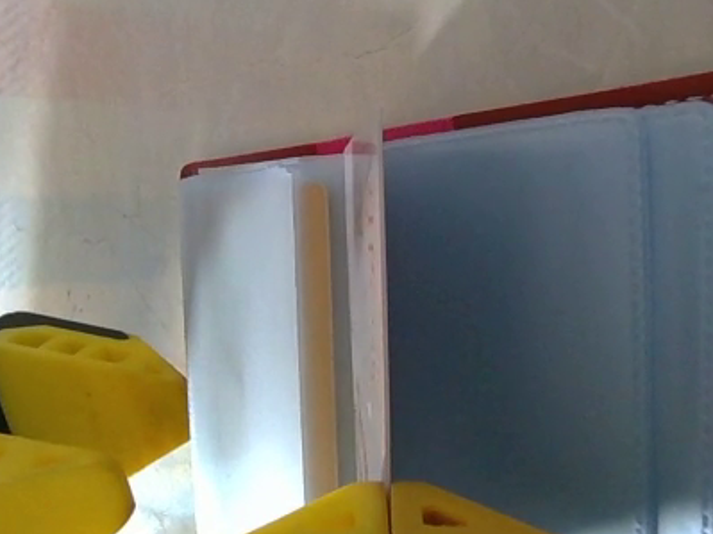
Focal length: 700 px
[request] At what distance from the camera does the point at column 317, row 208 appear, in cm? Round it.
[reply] 14 centimetres
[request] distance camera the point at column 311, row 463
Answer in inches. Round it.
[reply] 5 inches
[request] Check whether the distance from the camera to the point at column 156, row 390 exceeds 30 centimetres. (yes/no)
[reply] no
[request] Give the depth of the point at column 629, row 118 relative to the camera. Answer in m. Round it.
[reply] 0.08 metres
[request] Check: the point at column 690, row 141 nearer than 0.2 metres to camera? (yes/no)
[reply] yes
